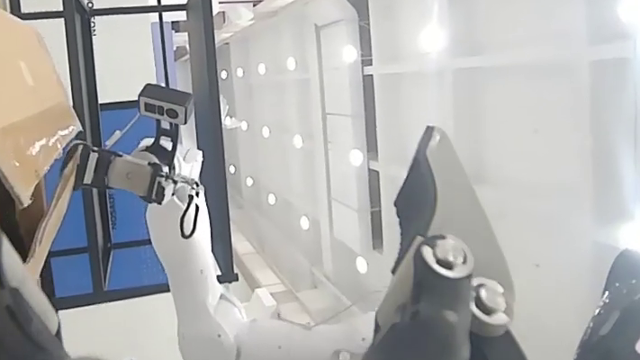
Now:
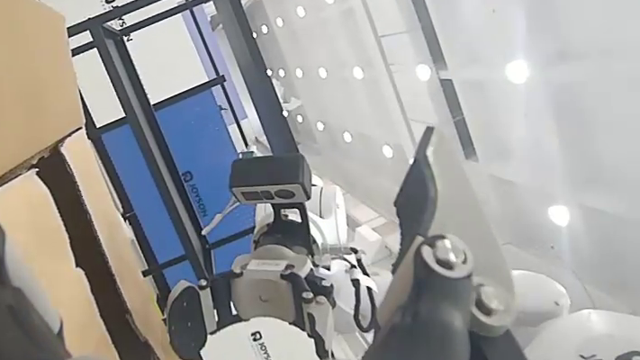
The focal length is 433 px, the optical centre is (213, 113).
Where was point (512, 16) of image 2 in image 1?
[445, 129]
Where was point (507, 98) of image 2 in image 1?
hidden
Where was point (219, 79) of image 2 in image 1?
hidden
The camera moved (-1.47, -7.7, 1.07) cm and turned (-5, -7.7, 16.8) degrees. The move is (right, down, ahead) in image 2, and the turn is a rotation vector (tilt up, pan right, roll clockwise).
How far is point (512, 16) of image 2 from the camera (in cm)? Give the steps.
Same point in image 1: (445, 129)
Lens distortion: too large to triangulate
Depth by eye ≈ 460.7 cm
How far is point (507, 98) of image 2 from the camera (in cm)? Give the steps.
Same point in image 1: hidden, so can't triangulate
Depth by eye ≈ 486.0 cm
